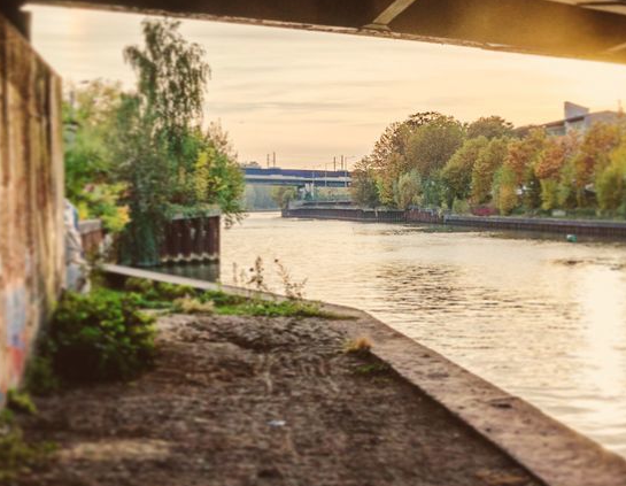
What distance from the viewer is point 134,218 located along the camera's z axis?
89.4 ft

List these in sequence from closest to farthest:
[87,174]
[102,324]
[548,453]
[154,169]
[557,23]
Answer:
[548,453] → [557,23] → [102,324] → [87,174] → [154,169]

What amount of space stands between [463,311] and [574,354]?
16.5ft

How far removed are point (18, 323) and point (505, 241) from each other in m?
44.8

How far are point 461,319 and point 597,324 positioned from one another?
2.26 meters

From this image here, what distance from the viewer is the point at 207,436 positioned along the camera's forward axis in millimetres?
6611

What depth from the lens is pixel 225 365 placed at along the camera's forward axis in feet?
30.4

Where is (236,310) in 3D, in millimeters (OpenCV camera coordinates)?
(-1039, 945, 13408)

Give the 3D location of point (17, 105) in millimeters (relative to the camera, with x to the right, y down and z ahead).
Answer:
(-2232, -1069, 7511)

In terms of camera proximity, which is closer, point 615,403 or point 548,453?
point 548,453

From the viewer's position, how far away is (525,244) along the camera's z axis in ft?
156

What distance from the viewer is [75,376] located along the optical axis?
8240 millimetres

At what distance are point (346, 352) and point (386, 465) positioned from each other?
4.22m

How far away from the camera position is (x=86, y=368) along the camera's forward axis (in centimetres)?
824

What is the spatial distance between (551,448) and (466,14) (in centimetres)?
337

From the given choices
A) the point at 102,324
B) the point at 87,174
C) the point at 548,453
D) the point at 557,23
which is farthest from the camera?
the point at 87,174

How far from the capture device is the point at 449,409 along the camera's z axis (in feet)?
23.6

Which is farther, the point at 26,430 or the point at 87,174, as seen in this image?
the point at 87,174

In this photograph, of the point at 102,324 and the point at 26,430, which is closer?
the point at 26,430

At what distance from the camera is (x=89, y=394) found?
25.3 ft

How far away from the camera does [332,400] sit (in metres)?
7.86

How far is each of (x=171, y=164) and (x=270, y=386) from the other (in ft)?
64.5

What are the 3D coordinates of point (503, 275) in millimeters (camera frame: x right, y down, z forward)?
(5425, 915, 25893)
